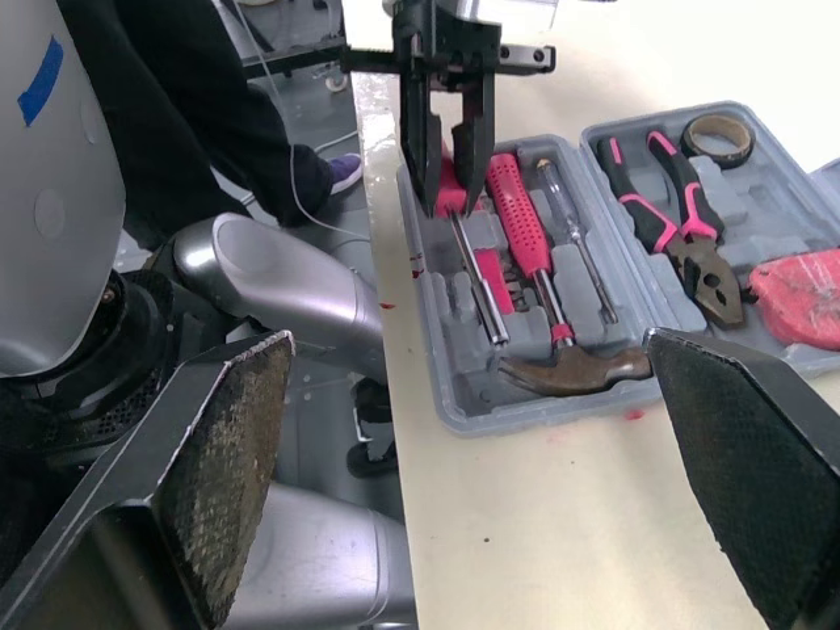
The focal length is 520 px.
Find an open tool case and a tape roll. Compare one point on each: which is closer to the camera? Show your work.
Open tool case: pixel (453, 381), depth ≈ 26.3 cm
Tape roll: pixel (719, 131), depth ≈ 34.3 cm
Compare the depths: 26.3 < 34.3
Closer to the camera: open tool case
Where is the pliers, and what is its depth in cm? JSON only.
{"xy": [710, 278], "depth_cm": 28.0}
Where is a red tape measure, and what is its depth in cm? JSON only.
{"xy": [802, 281], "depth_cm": 26.6}
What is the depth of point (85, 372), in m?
0.293
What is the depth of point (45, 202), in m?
0.202
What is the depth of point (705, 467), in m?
0.082
